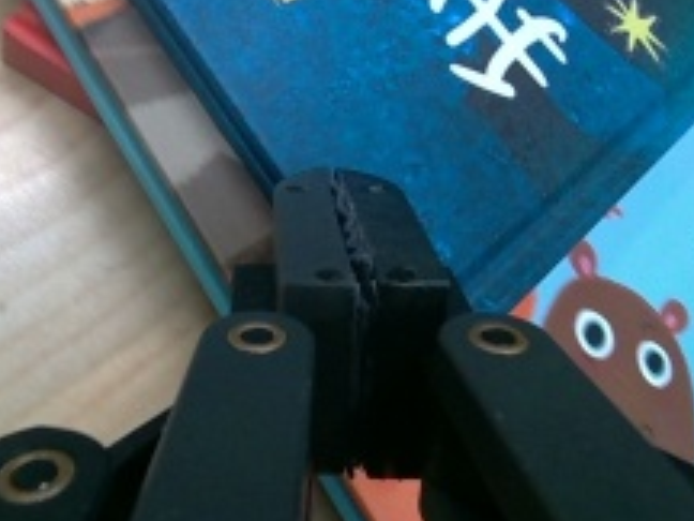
Straight-line distance, point 416,435 to the blue cover at 416,11?

Around 8.0 centimetres.

I'd like to know which is nearer the camera: point 383,387 or point 493,85.

Point 383,387.

Depth of point 483,43 from the viewer?

Around 13.7 centimetres.

Need depth of the blue cover at 416,11 from the camera.

Around 12.9 centimetres.

dist point 493,85 to point 483,43?

Around 0.9 centimetres.

